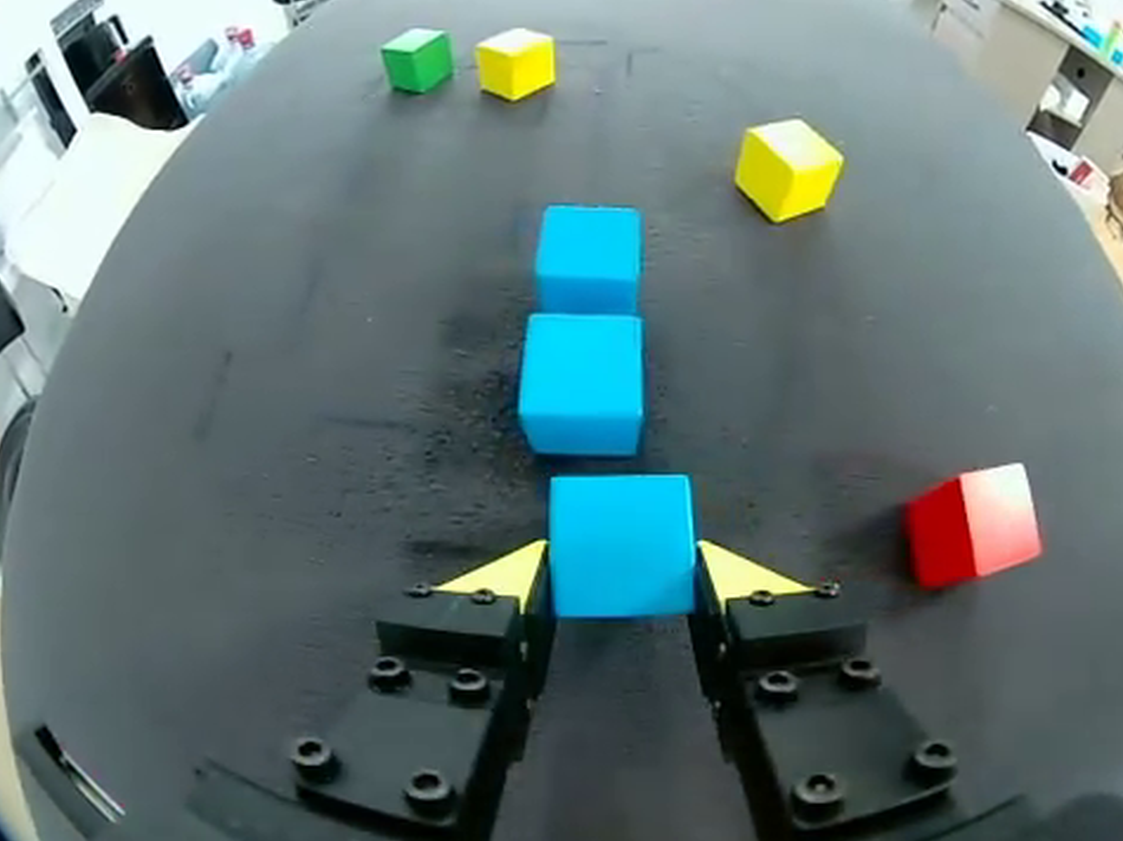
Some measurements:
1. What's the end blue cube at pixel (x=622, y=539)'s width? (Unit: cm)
approx. 3.0 cm
